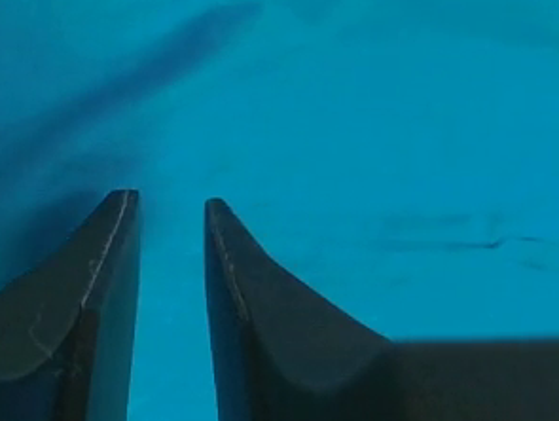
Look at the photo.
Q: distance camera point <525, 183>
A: about 24.6 centimeters
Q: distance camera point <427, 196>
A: about 22.3 centimeters
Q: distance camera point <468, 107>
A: about 21.7 centimeters
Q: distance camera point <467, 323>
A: about 27.3 centimeters
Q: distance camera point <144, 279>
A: about 18.4 centimeters
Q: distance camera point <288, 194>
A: about 19.6 centimeters
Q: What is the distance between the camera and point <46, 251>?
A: about 16.3 centimeters
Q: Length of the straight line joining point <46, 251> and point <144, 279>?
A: about 3.0 centimeters
